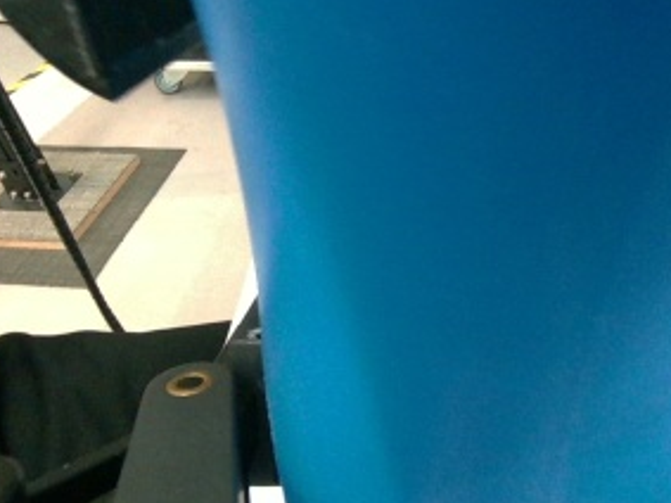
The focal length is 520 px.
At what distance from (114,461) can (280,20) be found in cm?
6.4

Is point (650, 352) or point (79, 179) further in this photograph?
point (79, 179)

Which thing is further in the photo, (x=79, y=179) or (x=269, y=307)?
(x=79, y=179)

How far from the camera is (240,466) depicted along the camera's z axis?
0.06m

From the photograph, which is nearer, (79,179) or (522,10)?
(522,10)

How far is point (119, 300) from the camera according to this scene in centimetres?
132.2

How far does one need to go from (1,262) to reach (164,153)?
637mm

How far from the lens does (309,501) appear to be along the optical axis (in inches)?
2.76

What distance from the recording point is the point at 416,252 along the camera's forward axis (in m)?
0.05

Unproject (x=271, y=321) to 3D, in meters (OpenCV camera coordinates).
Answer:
(-0.007, 0.008, 0.063)

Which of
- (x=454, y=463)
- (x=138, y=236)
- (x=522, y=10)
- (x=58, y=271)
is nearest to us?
(x=522, y=10)

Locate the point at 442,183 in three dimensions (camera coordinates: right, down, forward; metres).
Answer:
(0.009, -0.006, 0.042)

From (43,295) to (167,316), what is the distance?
31.6 centimetres

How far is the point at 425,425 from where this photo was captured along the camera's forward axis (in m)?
0.06

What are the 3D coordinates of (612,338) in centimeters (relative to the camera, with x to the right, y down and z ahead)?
(2.7, 0.8, 4.7)

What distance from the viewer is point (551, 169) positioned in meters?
0.04

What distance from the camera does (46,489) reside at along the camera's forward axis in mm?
70

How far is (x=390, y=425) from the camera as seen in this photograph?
0.06 meters

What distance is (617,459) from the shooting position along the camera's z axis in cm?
5.4

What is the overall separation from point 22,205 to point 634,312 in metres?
1.86

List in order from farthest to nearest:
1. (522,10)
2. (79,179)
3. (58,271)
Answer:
(79,179) → (58,271) → (522,10)

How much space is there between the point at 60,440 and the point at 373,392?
1.062ft
